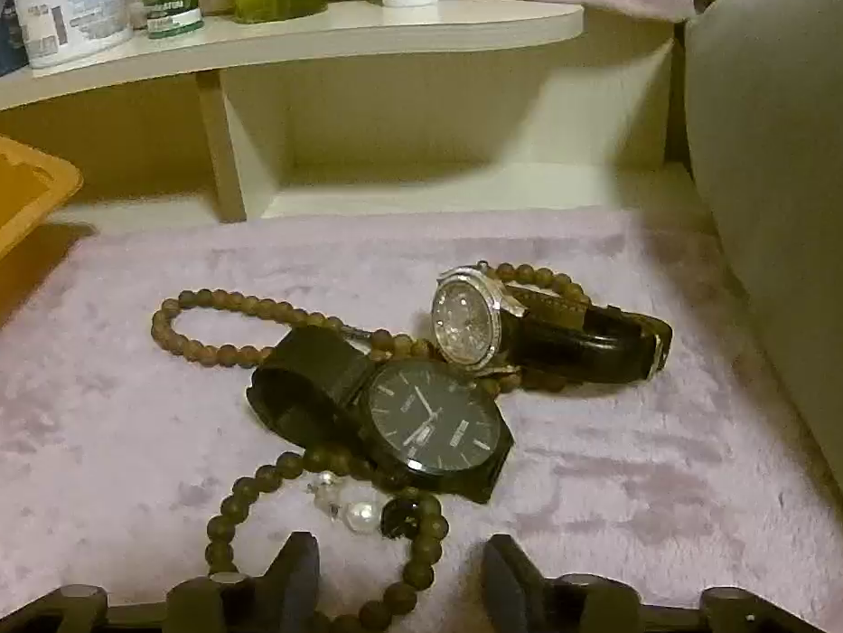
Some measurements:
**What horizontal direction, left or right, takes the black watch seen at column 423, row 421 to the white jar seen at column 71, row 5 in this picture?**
Left

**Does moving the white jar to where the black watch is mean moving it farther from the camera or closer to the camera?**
Closer

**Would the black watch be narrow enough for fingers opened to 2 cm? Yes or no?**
No

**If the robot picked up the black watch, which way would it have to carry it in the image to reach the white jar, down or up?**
Up

